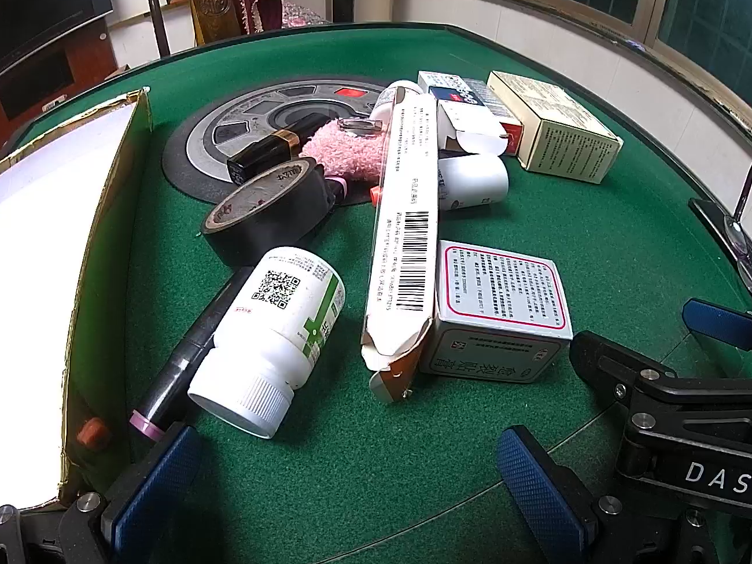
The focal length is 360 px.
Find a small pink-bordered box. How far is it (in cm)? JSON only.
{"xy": [498, 308], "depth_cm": 10.0}
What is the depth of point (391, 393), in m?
0.112
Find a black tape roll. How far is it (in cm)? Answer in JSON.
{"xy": [267, 210], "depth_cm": 12.5}
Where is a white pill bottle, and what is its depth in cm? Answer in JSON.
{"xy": [273, 337], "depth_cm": 10.0}
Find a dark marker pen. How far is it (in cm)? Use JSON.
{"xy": [192, 354], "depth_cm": 11.4}
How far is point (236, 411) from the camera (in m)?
0.092
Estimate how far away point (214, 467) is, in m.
0.113
